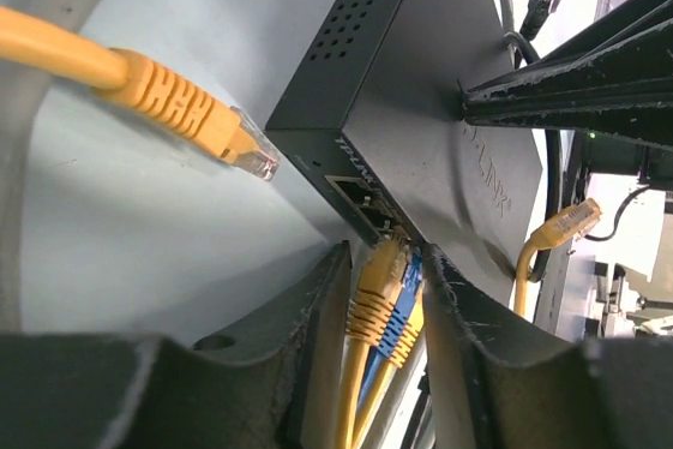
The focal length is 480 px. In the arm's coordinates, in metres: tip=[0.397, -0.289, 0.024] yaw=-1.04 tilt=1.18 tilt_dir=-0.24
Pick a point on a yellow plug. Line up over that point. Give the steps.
Yellow plug: at (378, 285)
Spot straight below the gripper: (365, 241)
Gap right in the picture ≈ -0.004 m
Gap up in the picture ≈ -0.011 m
Picture right, in the arm's axes = (cos(yaw), sin(yaw)) = (cos(-1.04), sin(-1.04)) = (0.506, -0.862)
Picture up, in the arm's axes = (-sin(yaw), cos(yaw)) = (0.862, 0.506)
Move = gap right × picture right + gap up × picture up = -0.004 × (0.506, -0.862) + (-0.011) × (0.862, 0.506) = (-0.012, -0.002) m
New position = tip + move = (0.397, -0.289) + (-0.012, -0.002) = (0.385, -0.291) m
Length of the move = √((-0.012)² + (-0.002)²) = 0.012 m
Lined up to begin with (within 0.02 m)? 0.012 < 0.02, so yes
